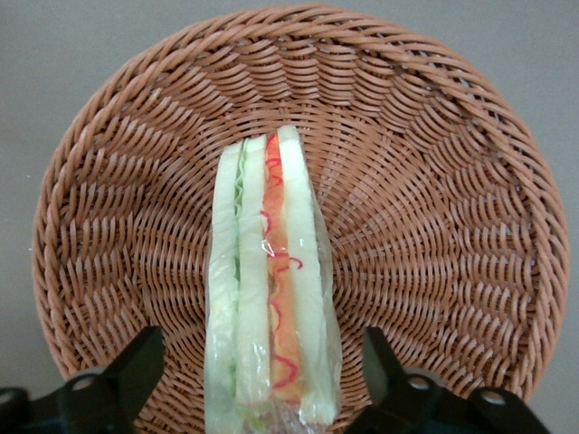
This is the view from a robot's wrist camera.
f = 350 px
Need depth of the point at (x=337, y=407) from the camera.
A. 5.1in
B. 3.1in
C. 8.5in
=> A
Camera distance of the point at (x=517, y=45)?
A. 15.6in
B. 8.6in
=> B
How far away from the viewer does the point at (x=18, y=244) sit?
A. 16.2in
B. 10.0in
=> B
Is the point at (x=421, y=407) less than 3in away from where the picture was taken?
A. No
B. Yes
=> A
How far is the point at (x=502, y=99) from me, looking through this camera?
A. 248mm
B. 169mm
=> B
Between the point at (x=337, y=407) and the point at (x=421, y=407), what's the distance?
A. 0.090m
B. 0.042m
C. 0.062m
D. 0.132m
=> B
